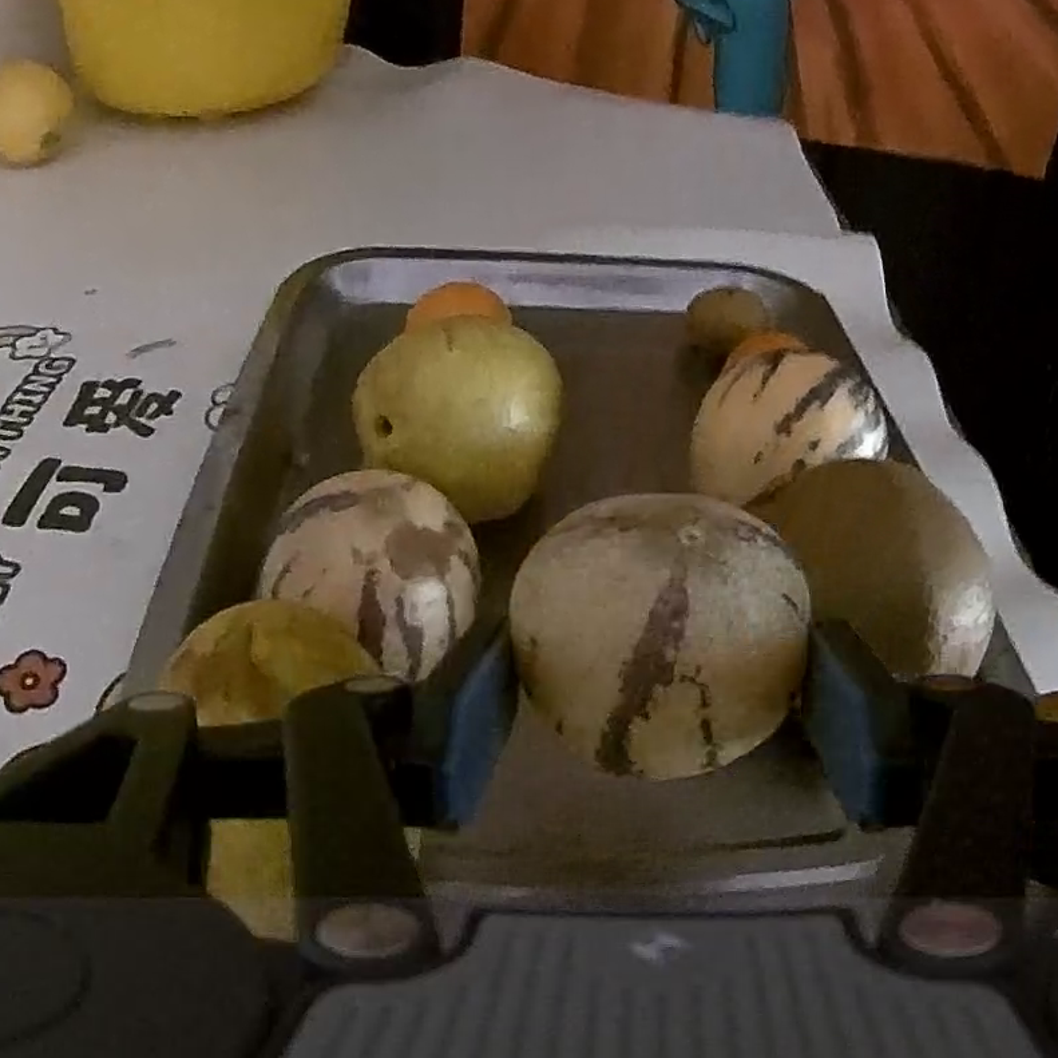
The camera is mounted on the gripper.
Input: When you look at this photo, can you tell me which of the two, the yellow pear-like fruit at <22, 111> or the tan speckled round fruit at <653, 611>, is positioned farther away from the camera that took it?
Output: yellow pear-like fruit
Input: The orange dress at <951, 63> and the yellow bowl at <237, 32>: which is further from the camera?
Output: orange dress
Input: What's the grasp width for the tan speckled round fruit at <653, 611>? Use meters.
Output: 0.045
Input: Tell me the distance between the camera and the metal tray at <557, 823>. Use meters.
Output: 0.191
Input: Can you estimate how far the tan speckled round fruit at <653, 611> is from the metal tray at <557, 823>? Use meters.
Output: 0.078
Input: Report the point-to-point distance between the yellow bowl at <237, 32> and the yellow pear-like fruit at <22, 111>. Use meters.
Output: 0.123
